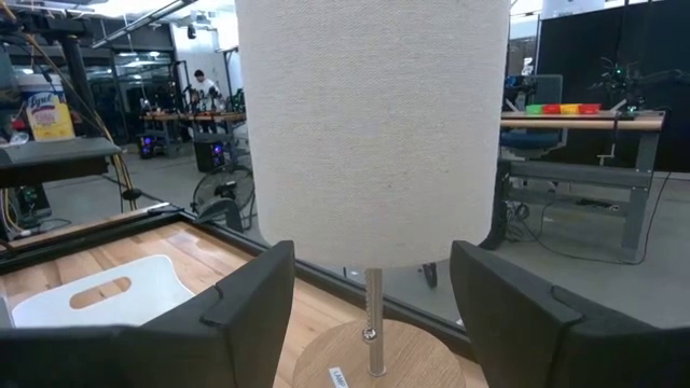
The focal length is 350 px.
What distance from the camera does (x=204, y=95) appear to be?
14.994 ft

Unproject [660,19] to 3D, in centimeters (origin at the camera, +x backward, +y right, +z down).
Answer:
(-233.6, 212.9, -118.4)

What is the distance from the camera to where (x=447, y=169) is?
0.184 metres

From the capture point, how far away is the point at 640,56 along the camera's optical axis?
95.56 inches

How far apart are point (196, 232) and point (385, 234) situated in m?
0.572

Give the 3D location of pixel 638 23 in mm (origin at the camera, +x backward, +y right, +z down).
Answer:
(-2395, 2039, -1195)

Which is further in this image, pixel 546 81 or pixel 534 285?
pixel 546 81

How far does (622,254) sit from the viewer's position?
1939mm

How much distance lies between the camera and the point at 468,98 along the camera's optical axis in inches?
6.95

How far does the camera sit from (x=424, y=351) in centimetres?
31.8

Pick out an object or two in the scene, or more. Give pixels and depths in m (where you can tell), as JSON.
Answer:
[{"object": "white tray", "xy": [102, 291]}, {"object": "lamp", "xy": [371, 128], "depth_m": 0.179}]

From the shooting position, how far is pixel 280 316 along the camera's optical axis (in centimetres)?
8.7

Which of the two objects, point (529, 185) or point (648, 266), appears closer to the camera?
point (648, 266)

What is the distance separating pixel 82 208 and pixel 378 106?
383.3 cm

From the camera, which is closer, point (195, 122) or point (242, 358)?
point (242, 358)

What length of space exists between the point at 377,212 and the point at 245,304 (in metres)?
0.129

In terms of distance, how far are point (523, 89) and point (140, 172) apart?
3895 mm

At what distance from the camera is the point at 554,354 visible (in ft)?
0.206
